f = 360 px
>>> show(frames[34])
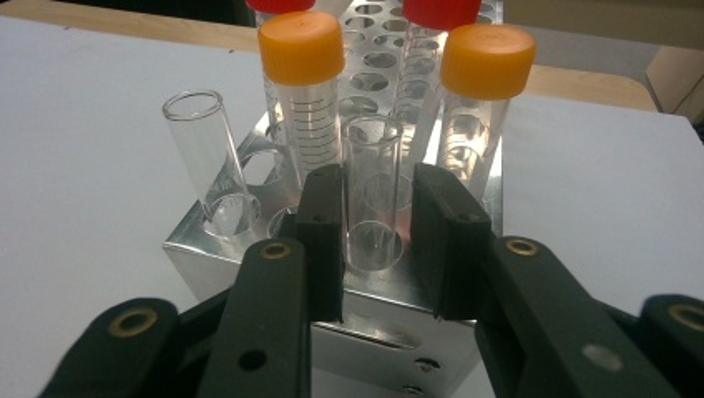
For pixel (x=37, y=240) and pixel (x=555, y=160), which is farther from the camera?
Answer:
pixel (x=555, y=160)
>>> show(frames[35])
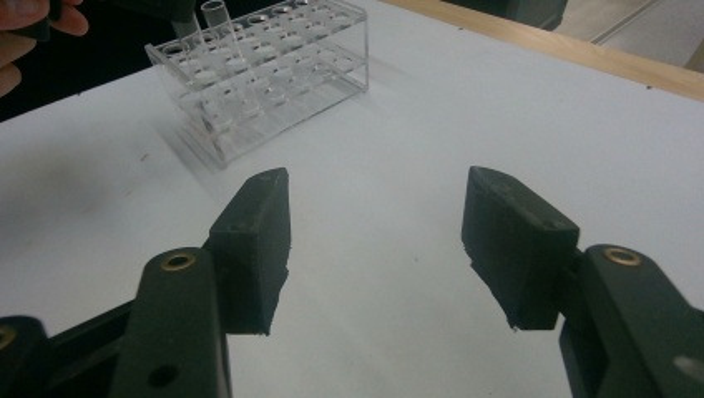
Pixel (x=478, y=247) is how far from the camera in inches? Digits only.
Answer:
3.8
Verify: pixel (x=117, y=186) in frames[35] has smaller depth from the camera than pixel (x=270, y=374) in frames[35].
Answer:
No.
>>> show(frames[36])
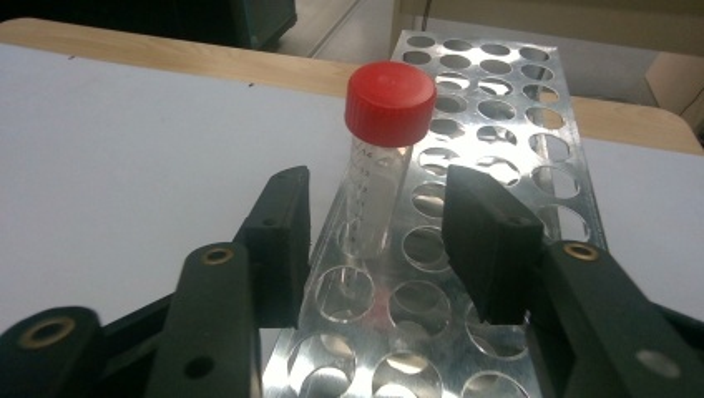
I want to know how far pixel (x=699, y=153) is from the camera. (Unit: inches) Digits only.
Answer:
12.3
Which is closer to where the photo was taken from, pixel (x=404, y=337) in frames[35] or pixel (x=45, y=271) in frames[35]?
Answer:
pixel (x=404, y=337) in frames[35]
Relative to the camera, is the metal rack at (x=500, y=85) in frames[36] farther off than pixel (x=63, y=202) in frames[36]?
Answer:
No.
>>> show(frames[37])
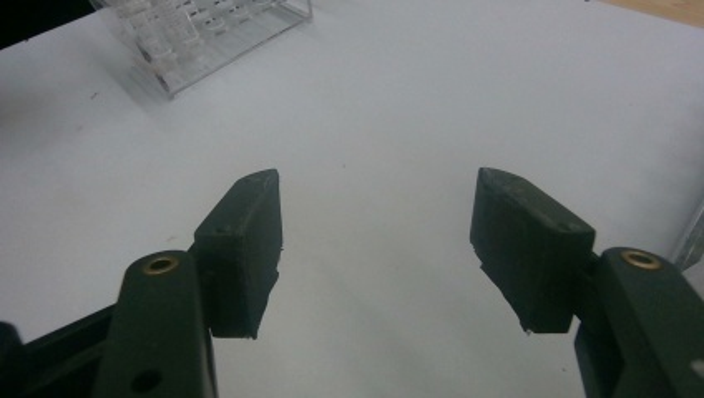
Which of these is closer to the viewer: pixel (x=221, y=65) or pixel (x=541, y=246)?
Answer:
pixel (x=541, y=246)
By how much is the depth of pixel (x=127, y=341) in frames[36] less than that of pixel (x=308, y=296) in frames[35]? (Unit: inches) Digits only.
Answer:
5.5
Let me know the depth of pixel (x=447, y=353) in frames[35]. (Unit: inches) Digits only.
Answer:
7.0
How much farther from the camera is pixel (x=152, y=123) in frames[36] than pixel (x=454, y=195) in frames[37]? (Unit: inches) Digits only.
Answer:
3.1
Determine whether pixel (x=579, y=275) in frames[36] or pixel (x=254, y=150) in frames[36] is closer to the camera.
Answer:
pixel (x=579, y=275) in frames[36]
